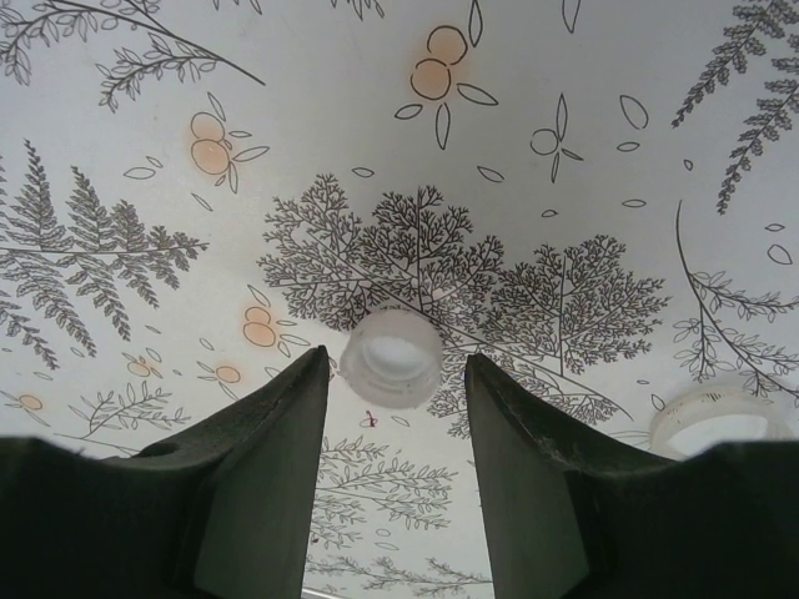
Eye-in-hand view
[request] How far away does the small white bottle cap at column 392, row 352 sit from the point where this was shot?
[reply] ~0.150 meters.
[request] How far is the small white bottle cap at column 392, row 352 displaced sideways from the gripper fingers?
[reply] Left by 0.001 meters.
